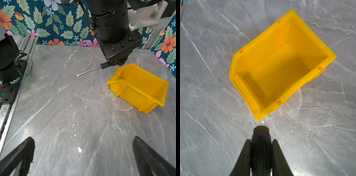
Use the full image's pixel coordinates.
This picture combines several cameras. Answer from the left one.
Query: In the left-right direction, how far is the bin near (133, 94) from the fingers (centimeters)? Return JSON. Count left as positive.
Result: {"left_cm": -17.4}
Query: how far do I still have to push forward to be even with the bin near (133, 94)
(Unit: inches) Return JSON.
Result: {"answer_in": 8.5}
